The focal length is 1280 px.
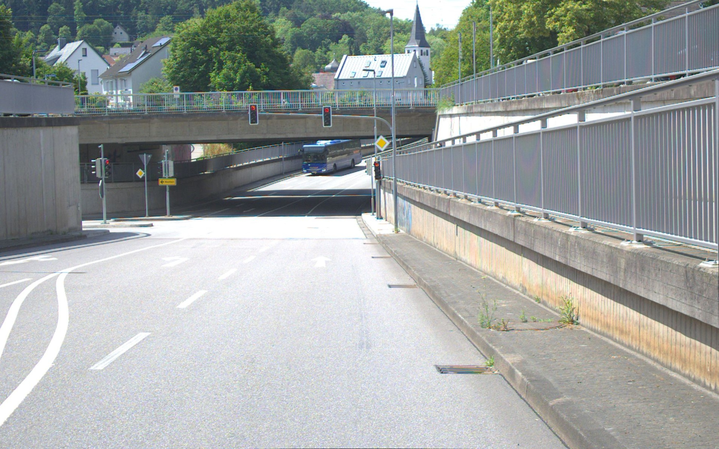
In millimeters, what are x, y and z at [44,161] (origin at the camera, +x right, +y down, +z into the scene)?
(-10433, -1947, 42869)

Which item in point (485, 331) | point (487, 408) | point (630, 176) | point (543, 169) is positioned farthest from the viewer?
point (543, 169)

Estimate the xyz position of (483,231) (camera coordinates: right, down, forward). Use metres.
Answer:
(2.32, 0.21, 23.45)

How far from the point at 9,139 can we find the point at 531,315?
27.4 m

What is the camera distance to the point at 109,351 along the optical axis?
12.5 meters

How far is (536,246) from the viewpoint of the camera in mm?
16437

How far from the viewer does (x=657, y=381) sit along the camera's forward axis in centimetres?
938

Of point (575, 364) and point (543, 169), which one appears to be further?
point (543, 169)

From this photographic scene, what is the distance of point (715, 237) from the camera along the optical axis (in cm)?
892

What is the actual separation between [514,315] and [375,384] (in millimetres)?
4484

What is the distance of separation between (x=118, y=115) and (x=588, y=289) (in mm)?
67973

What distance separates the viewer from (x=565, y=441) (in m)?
8.02

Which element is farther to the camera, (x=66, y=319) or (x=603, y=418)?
(x=66, y=319)

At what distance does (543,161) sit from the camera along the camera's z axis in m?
16.7

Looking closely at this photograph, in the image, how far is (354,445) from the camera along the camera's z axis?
308 inches

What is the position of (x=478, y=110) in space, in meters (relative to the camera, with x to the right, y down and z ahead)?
(5.49, -4.92, 57.84)

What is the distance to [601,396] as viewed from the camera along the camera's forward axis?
28.6ft

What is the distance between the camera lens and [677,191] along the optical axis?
9.91 meters

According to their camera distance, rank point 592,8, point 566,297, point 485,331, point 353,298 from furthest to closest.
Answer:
point 592,8, point 353,298, point 566,297, point 485,331

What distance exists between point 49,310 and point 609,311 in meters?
7.73

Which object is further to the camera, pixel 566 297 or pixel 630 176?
pixel 566 297

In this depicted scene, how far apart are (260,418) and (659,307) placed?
3.43m

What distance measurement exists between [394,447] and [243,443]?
3.06ft
